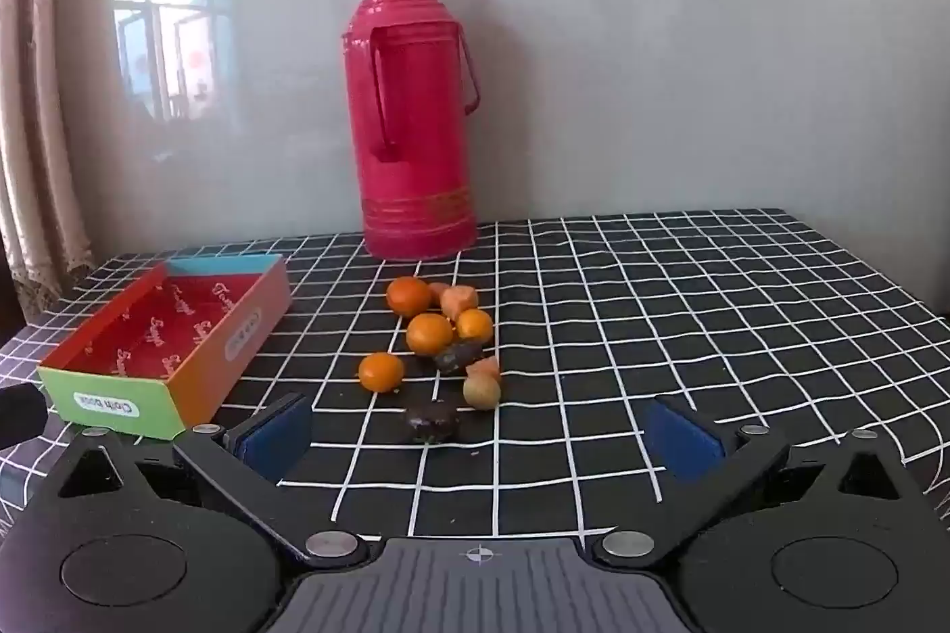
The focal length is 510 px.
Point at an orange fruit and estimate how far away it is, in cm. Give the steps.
Pixel: (430, 333)
Edges: (412, 350), (444, 318)
Apparent span = √((444 − 412)² + (350 − 318)²) = 45 px
Physical span ≈ 3.6 cm
Distance from the camera = focal length × physical span ÷ apparent span = 510 × 3.6 ÷ 45 = 40.8 cm
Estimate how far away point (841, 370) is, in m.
0.321
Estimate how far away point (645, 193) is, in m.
0.705
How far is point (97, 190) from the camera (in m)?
0.709
